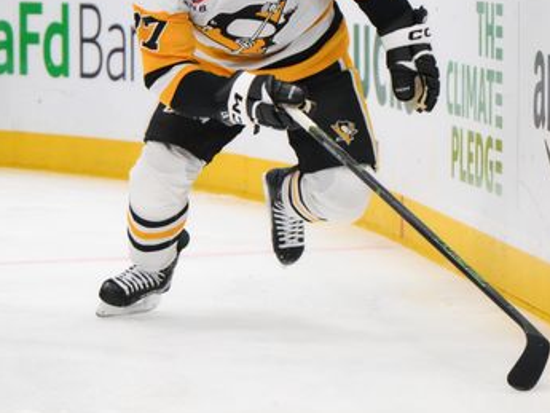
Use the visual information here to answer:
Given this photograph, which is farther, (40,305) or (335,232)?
(335,232)

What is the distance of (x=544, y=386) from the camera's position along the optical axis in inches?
316

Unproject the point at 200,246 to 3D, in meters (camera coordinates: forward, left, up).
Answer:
(11.65, 0.22, -0.11)

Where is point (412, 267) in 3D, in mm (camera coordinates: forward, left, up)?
(10773, -365, -161)

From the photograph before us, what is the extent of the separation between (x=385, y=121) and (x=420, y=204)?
60 cm

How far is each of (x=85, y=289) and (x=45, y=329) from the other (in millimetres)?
1019

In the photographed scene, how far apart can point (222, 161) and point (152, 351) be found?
196 inches

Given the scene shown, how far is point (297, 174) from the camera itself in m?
9.51

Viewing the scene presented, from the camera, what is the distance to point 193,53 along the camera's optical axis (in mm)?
9290

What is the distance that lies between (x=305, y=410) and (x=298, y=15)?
174cm

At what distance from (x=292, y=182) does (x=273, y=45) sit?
342 mm

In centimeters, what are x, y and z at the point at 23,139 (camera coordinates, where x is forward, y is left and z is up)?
(1519, 95, 25)

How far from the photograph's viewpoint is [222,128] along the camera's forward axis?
375 inches

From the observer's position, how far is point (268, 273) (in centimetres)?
1078

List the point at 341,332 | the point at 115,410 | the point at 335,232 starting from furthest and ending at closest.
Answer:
the point at 335,232, the point at 341,332, the point at 115,410

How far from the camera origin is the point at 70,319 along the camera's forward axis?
9.59 metres

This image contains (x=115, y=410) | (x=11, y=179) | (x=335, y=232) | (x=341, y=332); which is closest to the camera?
(x=115, y=410)

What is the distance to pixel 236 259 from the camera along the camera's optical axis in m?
11.2

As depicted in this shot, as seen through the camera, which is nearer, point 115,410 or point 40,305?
point 115,410

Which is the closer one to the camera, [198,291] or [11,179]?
[198,291]

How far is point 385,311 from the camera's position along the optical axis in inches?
380

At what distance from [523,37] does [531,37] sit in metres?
0.11

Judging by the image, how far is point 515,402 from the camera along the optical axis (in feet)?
25.6
